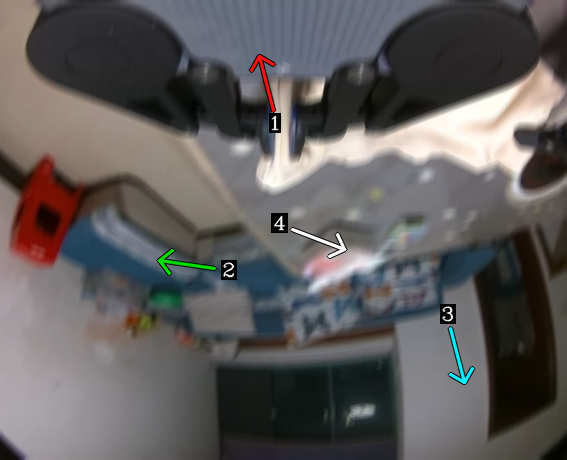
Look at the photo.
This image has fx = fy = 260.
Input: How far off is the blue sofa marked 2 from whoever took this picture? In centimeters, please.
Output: approximately 137.8 cm
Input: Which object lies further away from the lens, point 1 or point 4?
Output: point 4
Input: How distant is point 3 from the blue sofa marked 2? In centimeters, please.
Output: approximately 246.0 cm
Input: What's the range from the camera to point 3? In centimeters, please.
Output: approximately 144.7 cm
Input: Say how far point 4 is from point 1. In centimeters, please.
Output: approximately 37.6 cm
